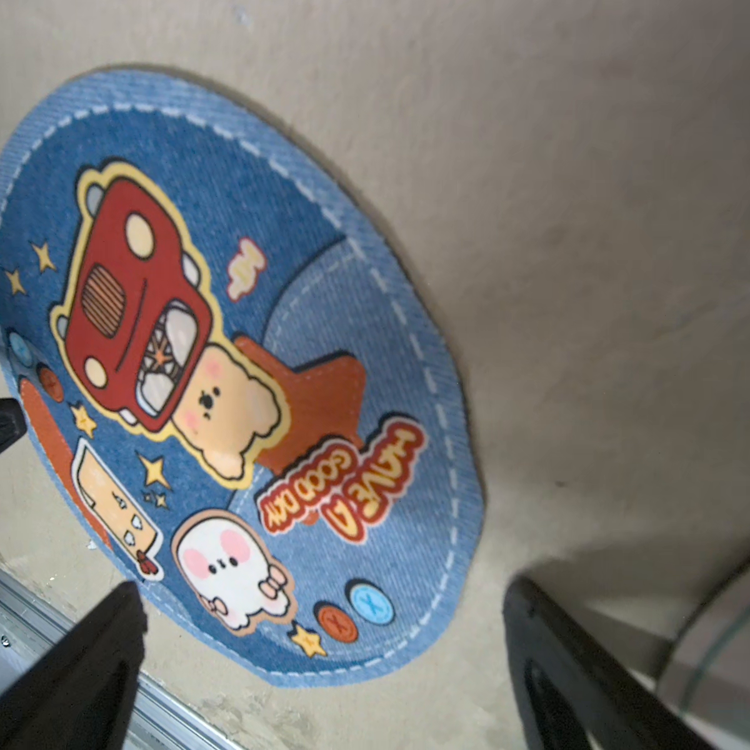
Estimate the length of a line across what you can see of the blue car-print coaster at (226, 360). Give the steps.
Real size: about 16.9 cm
Opposite edges: (62, 87), (397, 668)
Size in pixels = sqrt((397 - 62)^2 + (668 - 87)^2) = 671 px
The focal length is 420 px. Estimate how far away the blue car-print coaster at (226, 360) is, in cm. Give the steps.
Depth = focal length * real size / size in pixels = 420 * 16.9 / 671 = 10.6 cm
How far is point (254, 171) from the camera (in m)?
0.09
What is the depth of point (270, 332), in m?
0.10
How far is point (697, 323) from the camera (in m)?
0.06
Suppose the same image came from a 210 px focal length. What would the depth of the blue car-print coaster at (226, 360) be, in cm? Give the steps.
Depth = focal length * real size / size in pixels = 210 * 16.9 / 671 = 5.3 cm
